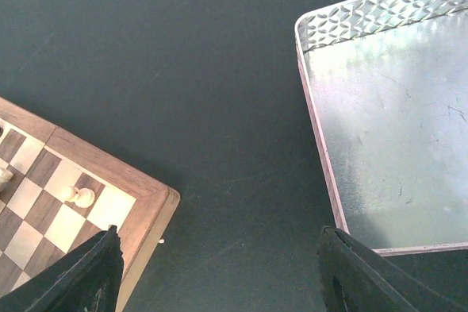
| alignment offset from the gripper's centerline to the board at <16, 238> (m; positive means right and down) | [-0.17, 0.12] |
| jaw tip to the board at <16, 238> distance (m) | 0.25 |
